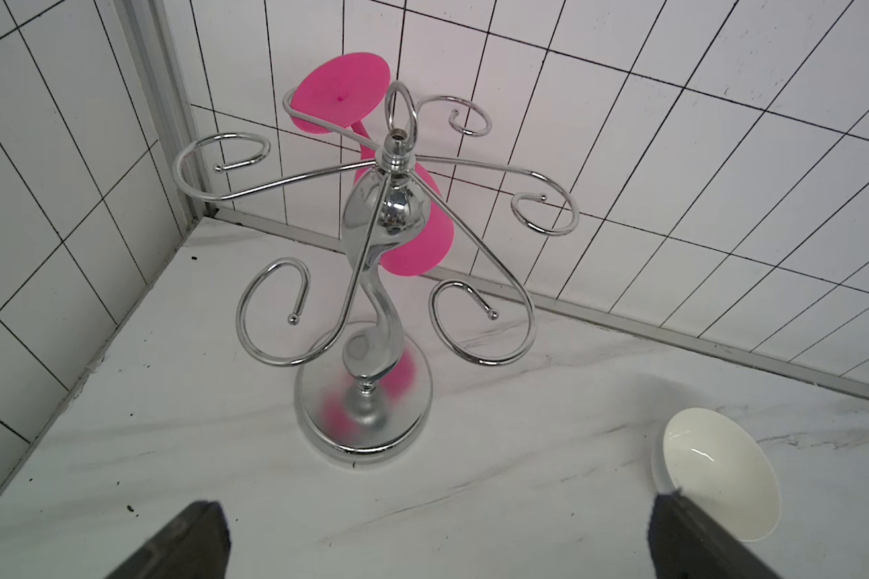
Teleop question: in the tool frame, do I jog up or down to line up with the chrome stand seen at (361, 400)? down
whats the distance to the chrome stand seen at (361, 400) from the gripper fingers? 0.379 metres
